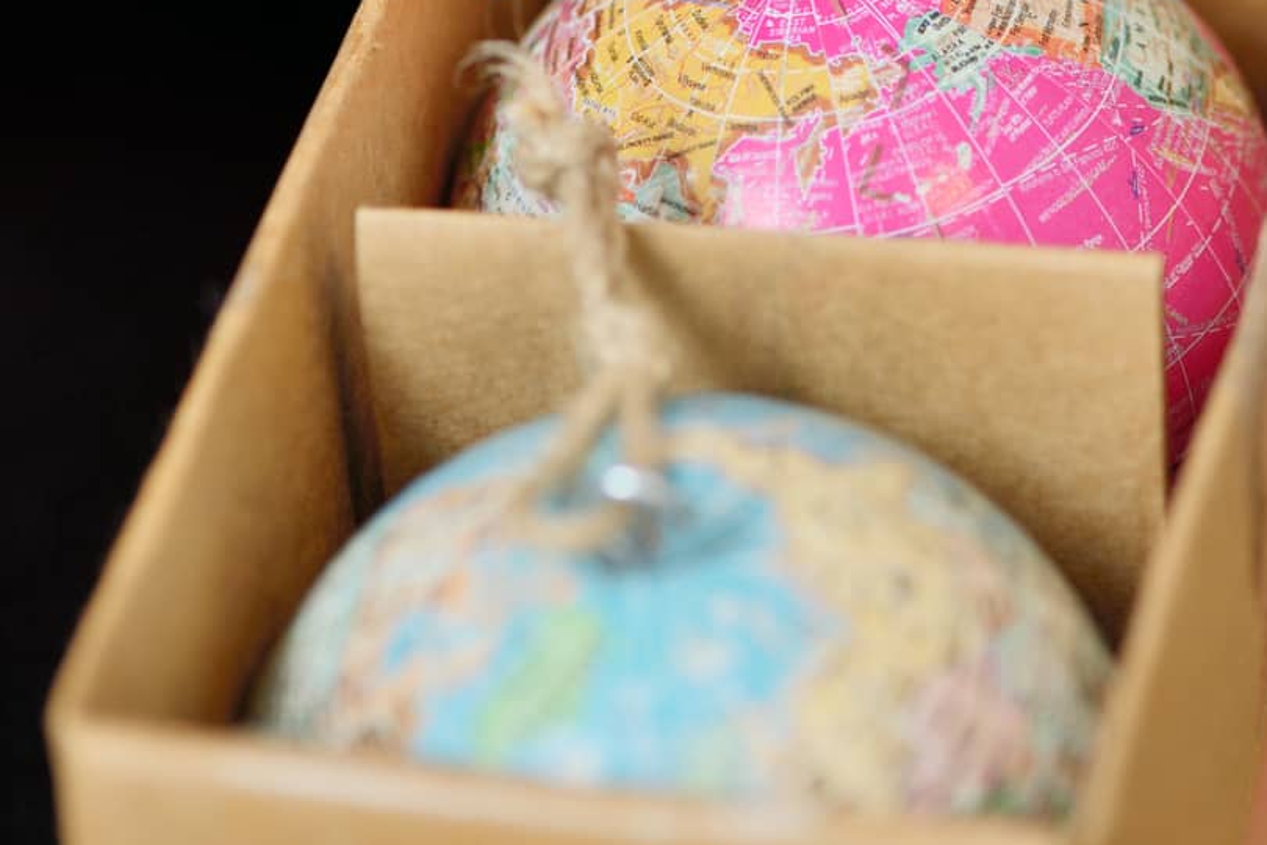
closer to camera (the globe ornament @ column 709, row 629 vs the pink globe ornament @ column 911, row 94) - the globe ornament
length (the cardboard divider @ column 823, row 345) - 55 mm
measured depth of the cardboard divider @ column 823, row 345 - 275 mm
